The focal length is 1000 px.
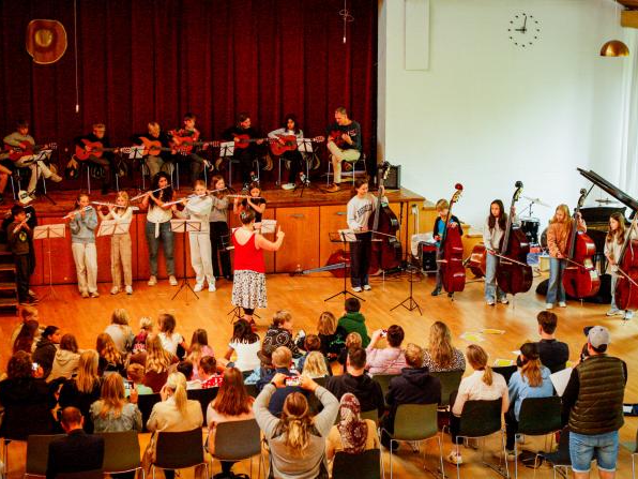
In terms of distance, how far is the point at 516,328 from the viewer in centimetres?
1213

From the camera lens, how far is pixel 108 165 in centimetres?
1470

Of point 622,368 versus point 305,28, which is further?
point 305,28

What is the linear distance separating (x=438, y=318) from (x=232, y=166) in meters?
5.18

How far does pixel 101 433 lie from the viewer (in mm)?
7204

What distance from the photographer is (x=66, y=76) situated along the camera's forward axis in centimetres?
1550

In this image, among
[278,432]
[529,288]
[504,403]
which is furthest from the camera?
[529,288]

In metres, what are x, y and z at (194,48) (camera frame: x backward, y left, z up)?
(-16.06, 2.01, 3.07)

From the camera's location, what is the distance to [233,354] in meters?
9.61

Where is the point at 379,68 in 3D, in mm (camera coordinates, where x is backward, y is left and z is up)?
(-16464, -1000, 2833)

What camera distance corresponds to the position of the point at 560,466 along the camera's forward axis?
831cm

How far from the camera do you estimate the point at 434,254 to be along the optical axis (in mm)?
14374

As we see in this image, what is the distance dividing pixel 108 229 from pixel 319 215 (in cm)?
329

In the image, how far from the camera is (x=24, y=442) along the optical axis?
28.0 feet

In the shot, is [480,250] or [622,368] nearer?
[622,368]

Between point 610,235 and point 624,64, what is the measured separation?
19.2ft

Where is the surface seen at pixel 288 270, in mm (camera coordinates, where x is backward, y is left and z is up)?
(-14893, 456, -464)

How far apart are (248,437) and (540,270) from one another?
8.56 meters

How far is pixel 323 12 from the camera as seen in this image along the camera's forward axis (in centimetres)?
1648

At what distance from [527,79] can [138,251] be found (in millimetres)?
7216

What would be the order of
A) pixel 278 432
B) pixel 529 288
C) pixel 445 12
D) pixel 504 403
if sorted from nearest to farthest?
1. pixel 278 432
2. pixel 504 403
3. pixel 529 288
4. pixel 445 12

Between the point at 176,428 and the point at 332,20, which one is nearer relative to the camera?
the point at 176,428

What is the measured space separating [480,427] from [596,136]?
34.4 ft
